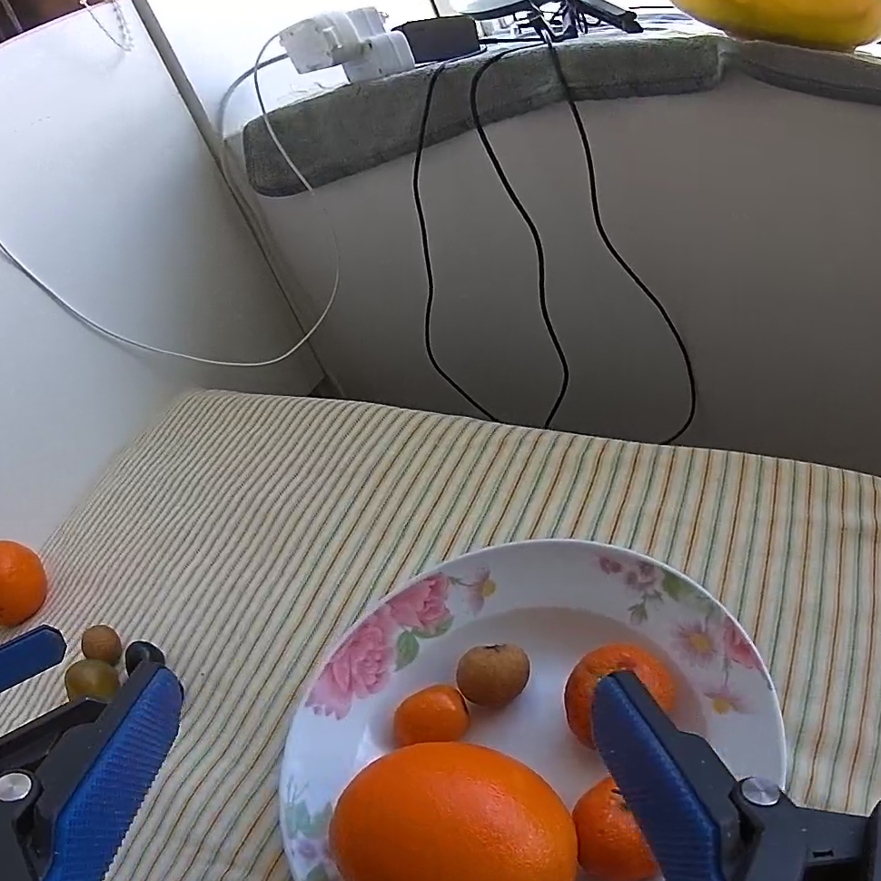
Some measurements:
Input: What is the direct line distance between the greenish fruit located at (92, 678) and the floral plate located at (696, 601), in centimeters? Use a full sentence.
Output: The Euclidean distance from the greenish fruit to the floral plate measures 28.5 cm.
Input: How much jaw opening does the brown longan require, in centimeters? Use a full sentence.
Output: To fit around the brown longan, the fingers should spread 2.7 cm.
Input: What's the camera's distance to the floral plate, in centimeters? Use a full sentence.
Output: In this image, the depth of the floral plate is roughly 17.3 cm.
